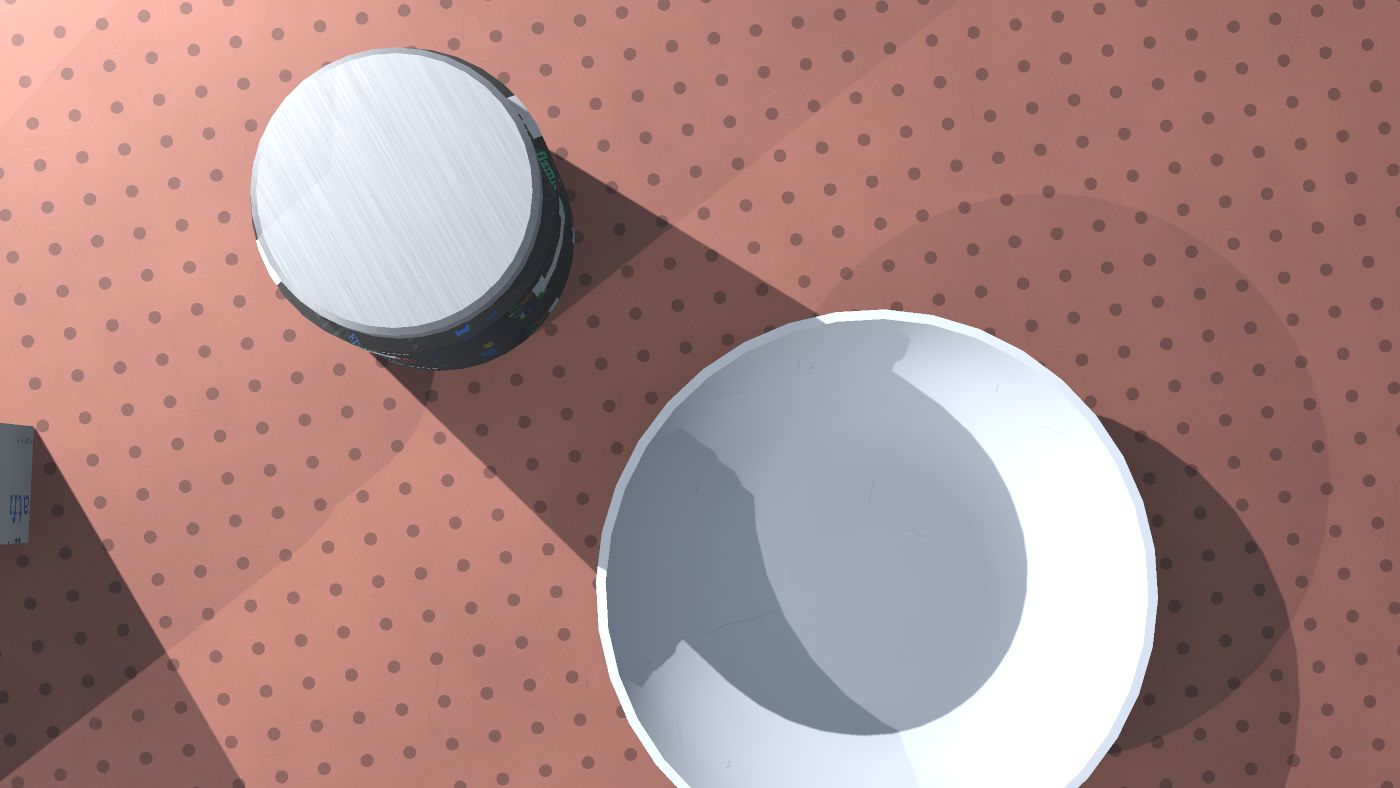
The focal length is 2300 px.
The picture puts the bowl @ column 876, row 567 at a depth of 0.740 m.
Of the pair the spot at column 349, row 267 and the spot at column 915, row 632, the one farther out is the spot at column 915, row 632.
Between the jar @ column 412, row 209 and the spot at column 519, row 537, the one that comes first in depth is the jar @ column 412, row 209.
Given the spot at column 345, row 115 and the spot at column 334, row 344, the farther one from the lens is the spot at column 334, row 344.
